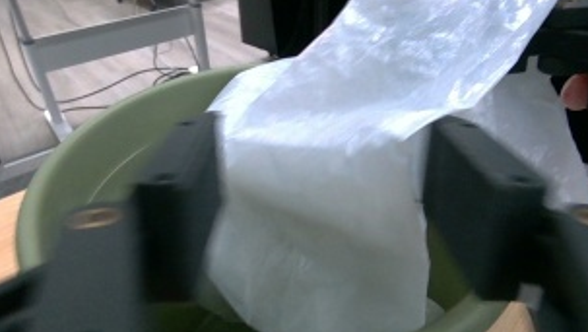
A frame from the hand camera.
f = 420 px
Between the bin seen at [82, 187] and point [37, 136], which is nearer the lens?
bin seen at [82, 187]

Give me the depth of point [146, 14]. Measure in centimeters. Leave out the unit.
184.9

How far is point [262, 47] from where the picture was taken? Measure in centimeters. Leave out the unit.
210.9

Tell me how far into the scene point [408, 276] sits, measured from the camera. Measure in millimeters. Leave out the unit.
131

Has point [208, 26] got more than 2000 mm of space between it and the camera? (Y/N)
Y

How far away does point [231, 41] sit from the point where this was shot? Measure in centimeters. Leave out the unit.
269.0

